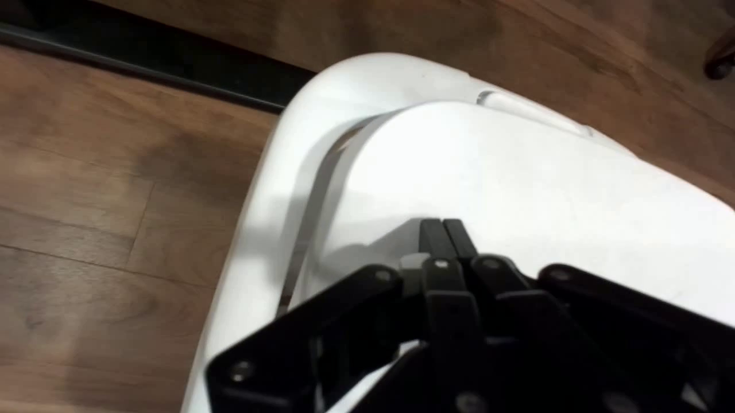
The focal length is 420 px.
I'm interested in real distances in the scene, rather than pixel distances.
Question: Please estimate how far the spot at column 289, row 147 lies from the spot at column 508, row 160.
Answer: Somewhere around 107 mm.

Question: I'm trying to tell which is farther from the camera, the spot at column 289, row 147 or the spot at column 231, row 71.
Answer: The spot at column 231, row 71, I'd say.

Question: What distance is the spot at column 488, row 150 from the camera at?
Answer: I'd estimate 195 mm.

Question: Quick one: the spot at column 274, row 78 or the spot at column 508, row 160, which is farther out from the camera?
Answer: The spot at column 274, row 78 is further.

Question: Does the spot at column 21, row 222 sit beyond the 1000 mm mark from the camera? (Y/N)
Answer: N

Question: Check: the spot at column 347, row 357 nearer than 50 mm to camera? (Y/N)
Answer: N

